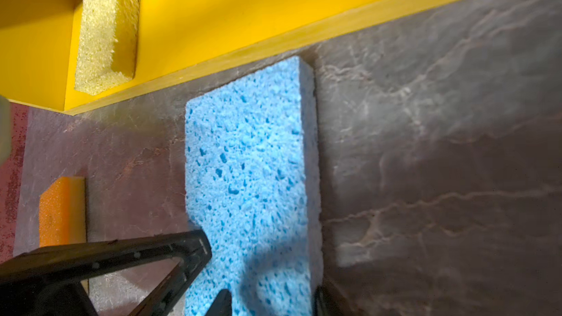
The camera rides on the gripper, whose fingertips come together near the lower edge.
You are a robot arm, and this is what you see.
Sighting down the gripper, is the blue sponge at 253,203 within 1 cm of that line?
Nope.
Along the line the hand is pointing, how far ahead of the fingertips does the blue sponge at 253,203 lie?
About 2.4 cm.
